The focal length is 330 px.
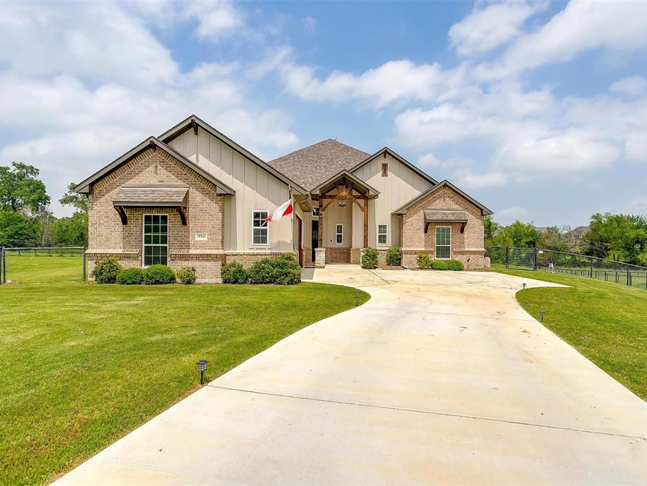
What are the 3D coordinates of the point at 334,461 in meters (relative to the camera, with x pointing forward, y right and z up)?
(2.95, 0.10, -1.96)

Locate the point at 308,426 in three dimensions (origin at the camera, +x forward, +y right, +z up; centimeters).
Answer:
(352, -15, -196)

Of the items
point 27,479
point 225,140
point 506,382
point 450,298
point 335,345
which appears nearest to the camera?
point 27,479

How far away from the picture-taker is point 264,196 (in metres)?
15.1

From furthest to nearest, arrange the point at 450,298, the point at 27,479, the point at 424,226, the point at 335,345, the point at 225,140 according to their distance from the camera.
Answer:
1. the point at 424,226
2. the point at 225,140
3. the point at 450,298
4. the point at 335,345
5. the point at 27,479

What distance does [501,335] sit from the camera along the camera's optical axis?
6.90 metres

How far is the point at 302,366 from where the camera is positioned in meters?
5.17

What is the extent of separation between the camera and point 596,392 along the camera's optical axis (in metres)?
4.26

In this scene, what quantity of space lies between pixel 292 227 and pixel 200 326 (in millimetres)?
8084

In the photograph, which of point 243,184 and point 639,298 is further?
point 243,184

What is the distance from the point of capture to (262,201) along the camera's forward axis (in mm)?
15088

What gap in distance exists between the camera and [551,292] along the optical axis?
11.5m

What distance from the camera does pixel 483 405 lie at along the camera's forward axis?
3.95 meters

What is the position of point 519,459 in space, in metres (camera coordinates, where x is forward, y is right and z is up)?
(2.93, 1.80, -1.98)

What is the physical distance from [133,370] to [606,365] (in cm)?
753

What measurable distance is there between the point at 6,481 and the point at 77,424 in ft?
2.68

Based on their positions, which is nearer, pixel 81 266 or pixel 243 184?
pixel 243 184

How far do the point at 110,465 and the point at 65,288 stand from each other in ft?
41.5

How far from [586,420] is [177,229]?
47.9 feet

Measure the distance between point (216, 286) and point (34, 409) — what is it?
9551 millimetres

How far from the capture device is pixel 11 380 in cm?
474

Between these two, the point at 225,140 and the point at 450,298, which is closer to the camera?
the point at 450,298

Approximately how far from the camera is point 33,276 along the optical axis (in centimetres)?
1843
